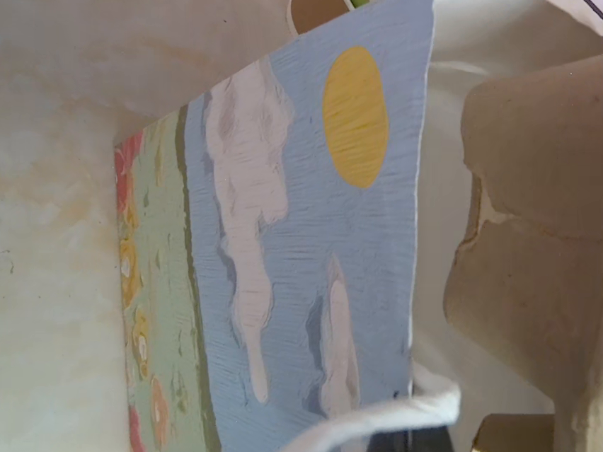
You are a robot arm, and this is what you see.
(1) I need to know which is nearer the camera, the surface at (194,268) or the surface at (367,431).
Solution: surface at (367,431)
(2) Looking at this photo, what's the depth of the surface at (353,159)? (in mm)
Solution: 110
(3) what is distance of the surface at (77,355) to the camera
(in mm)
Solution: 309
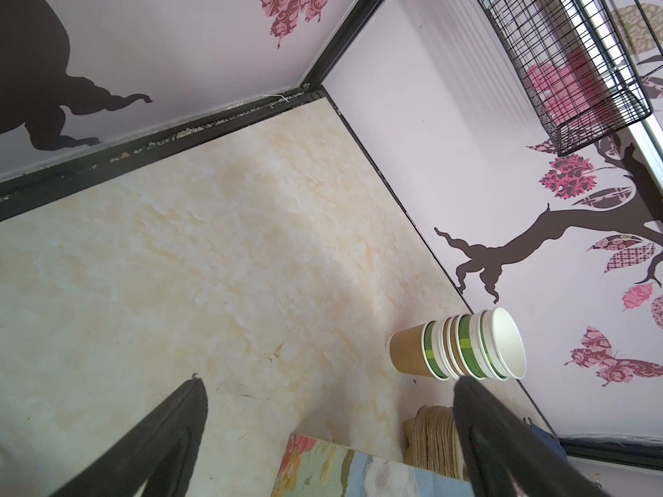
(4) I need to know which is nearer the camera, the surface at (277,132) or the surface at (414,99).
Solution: surface at (277,132)
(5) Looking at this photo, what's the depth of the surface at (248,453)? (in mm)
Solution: 332
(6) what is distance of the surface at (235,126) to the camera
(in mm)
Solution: 472
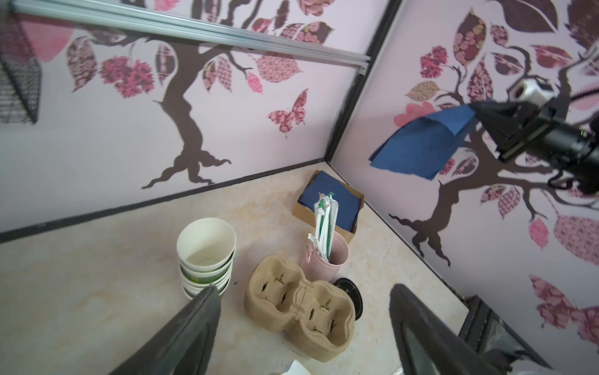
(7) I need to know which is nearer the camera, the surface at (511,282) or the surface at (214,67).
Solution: surface at (214,67)
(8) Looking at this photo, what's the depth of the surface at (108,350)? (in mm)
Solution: 359
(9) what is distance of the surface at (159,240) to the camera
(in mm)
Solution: 512
